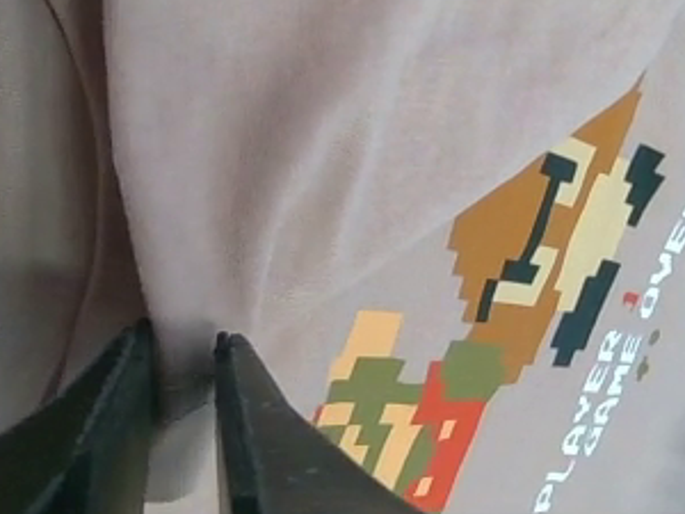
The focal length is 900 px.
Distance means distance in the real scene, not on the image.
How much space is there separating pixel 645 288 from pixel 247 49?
0.245 m

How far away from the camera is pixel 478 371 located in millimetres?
290

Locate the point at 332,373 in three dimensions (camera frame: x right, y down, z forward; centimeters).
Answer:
(-0.3, 3.0, 23.3)

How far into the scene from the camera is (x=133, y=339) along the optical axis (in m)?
0.134

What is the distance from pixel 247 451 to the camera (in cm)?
9.3

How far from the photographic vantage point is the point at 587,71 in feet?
0.749

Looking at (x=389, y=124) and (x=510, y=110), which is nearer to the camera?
(x=389, y=124)

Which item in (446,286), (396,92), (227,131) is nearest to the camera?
(227,131)

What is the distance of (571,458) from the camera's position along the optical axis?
1.225 feet

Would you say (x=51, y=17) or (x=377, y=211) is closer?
(x=51, y=17)

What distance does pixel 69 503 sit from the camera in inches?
3.01

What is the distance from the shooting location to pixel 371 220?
19.1 cm

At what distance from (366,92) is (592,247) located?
16.2 centimetres

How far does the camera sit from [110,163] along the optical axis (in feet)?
0.511

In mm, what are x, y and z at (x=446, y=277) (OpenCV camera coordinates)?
(28, 6, 257)

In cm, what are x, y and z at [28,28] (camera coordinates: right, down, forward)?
(-5.0, -3.6, 13.6)

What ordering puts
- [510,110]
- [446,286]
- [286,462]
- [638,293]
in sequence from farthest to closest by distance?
[638,293]
[446,286]
[510,110]
[286,462]

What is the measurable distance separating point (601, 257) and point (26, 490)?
0.274 metres

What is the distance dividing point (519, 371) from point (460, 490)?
0.148 ft

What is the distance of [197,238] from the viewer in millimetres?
158

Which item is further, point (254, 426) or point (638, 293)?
point (638, 293)

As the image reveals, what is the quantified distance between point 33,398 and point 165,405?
2.5 cm

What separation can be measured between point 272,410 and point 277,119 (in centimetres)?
7.6
